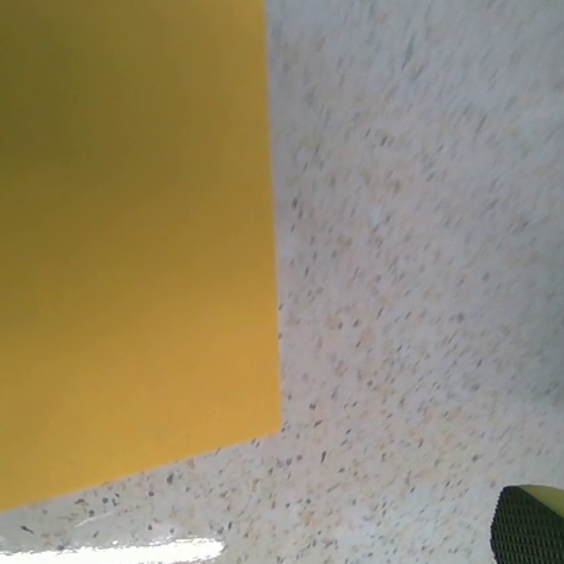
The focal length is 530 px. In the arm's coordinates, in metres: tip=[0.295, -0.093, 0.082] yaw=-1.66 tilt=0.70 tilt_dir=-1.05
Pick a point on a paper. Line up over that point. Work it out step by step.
Paper: pixel (30, 218)
Spot straight below the gripper: (97, 409)
Gap right in the picture ≈ -0.017 m
Gap up in the picture ≈ 0.055 m
Picture right, in the arm's axes = (cos(yaw), sin(yaw)) = (cos(-1.66), sin(-1.66)) = (-0.089, -0.996)
Picture up, in the arm's axes = (-sin(yaw), cos(yaw)) = (0.996, -0.089)
Move = gap right × picture right + gap up × picture up = -0.017 × (-0.089, -0.996) + 0.055 × (0.996, -0.089) = (0.056, 0.012) m
Target = tip + move = (0.295, -0.093) + (0.056, 0.012) = (0.351, -0.081) m
Distance to move = √(0.056² + 0.012²) = 0.057 m
Lined up to begin with (within 0.02 m)? 0.057 ≥ 0.02, so no
